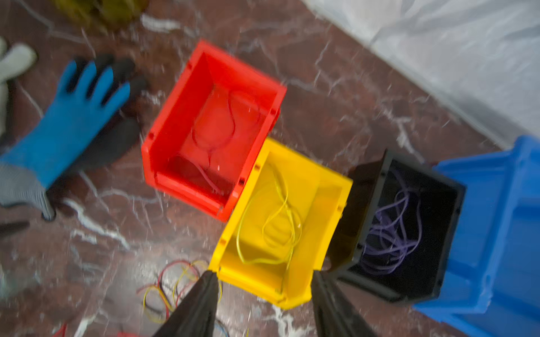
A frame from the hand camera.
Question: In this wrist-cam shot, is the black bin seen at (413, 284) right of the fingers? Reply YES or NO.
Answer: YES

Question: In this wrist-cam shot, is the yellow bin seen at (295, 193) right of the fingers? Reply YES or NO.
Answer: YES

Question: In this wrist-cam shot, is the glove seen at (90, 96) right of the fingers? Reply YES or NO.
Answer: NO

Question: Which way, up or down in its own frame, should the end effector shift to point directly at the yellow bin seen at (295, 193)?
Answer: Move the gripper down.

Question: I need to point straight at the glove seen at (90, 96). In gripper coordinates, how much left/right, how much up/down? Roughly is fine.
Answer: The gripper should go 0.25 m left and 0.06 m up.

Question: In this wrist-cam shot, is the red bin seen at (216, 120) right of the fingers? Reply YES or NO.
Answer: NO

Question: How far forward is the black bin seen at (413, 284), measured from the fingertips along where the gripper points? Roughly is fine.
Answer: Estimated 0.10 m.

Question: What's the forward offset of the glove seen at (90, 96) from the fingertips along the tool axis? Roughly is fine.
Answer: That'd be 0.22 m.

